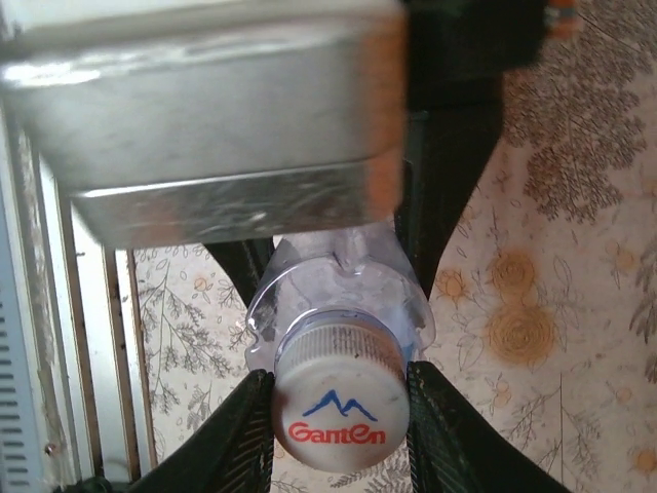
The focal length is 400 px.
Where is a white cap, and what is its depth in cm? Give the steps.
Position in the image: (341, 395)
Opposite edges: (340, 317), (340, 471)
Size in pixels = 471 - 317 = 154 px
Real size ≈ 3.5 cm
Distance = focal length * real size / size in pixels = 400 * 3.5 / 154 = 9.1 cm
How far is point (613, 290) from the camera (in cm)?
25.0
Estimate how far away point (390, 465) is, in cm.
28.1
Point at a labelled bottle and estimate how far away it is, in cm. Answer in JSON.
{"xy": [339, 315], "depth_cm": 9.4}
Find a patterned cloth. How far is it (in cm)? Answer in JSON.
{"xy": [544, 298], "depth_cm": 25.5}
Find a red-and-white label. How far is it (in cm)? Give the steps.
Position in the image: (359, 435)
Opposite edges: (288, 431), (385, 435)
Size in pixels = sqrt((385 - 288)^2 + (435 - 431)^2) = 97 px
Real size ≈ 2.1 cm
Distance = focal length * real size / size in pixels = 400 * 2.1 / 97 = 8.7 cm
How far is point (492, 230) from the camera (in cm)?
25.3
